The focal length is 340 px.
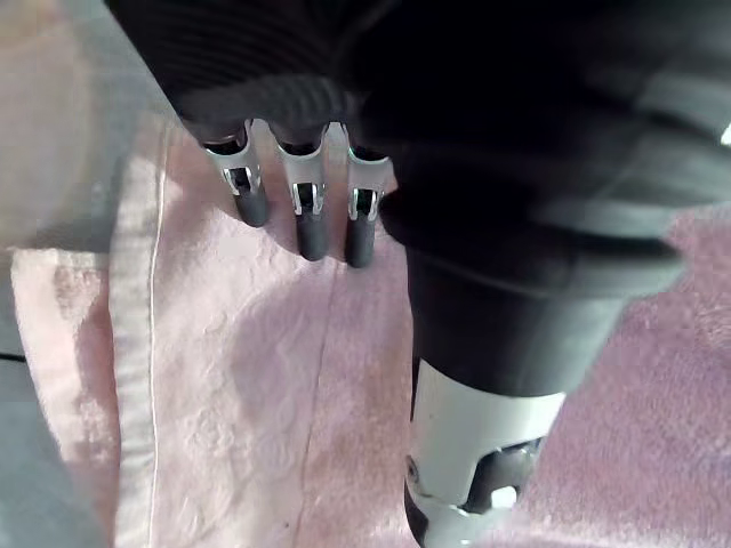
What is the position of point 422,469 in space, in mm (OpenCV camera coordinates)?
(11, 45, 85)

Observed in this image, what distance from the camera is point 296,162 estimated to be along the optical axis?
0.414 ft

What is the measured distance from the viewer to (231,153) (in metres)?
0.130

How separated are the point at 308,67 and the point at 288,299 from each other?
0.362 ft

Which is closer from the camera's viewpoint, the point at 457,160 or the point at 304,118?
the point at 457,160

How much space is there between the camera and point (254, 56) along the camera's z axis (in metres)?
0.065

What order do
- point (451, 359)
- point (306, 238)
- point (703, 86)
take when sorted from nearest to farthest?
point (703, 86) → point (451, 359) → point (306, 238)

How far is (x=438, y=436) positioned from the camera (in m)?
0.078

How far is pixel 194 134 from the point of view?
0.101m

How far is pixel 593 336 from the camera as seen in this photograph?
0.204 ft

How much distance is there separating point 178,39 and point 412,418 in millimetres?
94

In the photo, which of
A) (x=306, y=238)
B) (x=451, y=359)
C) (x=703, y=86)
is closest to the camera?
(x=703, y=86)

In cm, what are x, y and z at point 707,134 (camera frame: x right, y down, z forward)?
(4.6, -2.1, 4.8)

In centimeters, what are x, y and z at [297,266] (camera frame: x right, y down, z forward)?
(-3.7, -0.9, 15.9)

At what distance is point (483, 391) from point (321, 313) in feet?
0.353

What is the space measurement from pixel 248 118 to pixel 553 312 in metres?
0.089

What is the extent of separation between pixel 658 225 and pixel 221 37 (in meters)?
0.080

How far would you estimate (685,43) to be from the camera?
42mm

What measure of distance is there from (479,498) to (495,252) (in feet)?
0.198

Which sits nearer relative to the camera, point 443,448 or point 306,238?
point 443,448

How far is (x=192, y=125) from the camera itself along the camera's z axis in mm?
94

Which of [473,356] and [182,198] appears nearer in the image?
[473,356]

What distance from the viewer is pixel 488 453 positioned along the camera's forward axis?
72 mm
